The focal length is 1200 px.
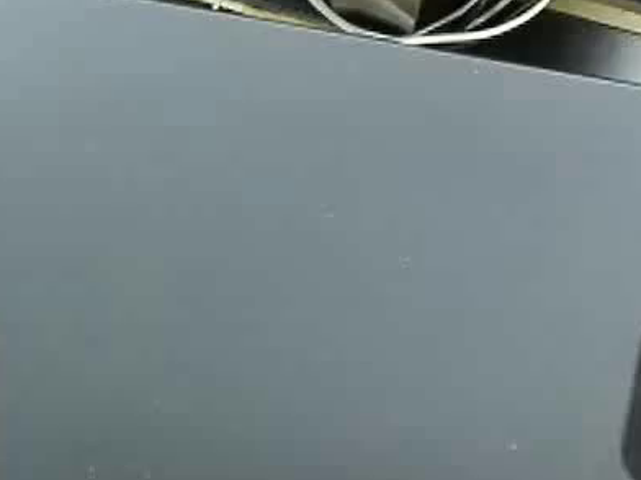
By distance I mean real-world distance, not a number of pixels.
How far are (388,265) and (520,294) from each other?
0.170 ft

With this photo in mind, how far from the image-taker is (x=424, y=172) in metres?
0.495

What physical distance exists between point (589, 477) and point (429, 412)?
65 mm

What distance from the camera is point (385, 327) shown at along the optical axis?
1.634 feet

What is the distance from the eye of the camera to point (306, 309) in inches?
19.64

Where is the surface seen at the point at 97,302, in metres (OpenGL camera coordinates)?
(-0.095, -0.027, -0.502)

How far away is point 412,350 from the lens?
0.498 metres

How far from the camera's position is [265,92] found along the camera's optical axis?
496 mm

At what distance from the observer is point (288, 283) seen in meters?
0.499

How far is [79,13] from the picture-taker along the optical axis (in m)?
0.498

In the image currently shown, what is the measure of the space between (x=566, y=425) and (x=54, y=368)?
20.8 centimetres

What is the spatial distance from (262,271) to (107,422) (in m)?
0.093

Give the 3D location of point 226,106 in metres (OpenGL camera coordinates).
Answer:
(-0.039, 0.055, -0.497)

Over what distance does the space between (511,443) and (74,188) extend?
0.670 feet

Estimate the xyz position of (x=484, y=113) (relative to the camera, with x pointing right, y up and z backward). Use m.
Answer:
(0.062, 0.050, -0.493)

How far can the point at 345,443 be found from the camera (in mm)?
500

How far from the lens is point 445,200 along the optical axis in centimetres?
49.5
